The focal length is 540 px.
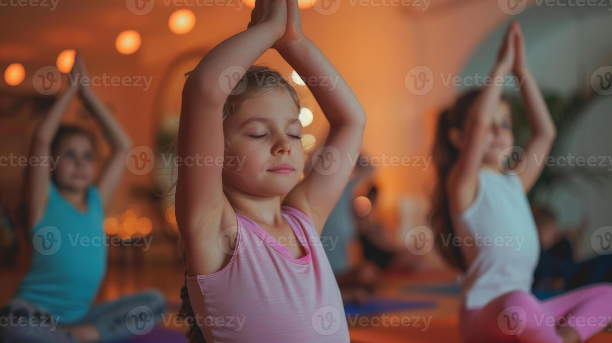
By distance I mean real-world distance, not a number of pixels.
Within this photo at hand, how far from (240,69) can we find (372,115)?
9.83 ft

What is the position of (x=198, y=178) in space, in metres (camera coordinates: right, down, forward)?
(-0.13, 0.01, 0.65)

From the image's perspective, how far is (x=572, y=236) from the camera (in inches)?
124

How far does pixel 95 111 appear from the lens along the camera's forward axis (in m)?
1.83

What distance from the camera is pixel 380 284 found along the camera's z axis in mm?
3041

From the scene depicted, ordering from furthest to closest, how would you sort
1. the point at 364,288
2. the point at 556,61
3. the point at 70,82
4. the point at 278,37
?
1. the point at 556,61
2. the point at 364,288
3. the point at 70,82
4. the point at 278,37

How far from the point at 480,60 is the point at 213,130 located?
3.10 m

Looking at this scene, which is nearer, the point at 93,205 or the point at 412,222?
the point at 93,205

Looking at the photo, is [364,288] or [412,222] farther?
[412,222]

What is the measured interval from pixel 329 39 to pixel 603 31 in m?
1.63

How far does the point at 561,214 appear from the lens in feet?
10.3

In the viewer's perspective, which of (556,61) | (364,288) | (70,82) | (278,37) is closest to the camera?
(278,37)

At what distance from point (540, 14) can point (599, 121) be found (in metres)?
0.76

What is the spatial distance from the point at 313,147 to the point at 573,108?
242 cm

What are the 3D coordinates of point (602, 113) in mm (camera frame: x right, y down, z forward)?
(1709, -334, 3137)

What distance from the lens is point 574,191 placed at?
3.14 metres

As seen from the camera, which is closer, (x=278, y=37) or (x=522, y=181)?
(x=278, y=37)

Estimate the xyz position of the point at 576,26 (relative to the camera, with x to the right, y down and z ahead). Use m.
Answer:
(1.63, -0.87, 3.29)

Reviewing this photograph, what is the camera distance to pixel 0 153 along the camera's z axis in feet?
10.7

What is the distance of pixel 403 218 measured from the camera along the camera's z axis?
3498 millimetres

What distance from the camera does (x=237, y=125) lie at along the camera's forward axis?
75 centimetres

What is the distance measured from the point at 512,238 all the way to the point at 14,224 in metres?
2.80

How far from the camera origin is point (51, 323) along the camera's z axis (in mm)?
1621
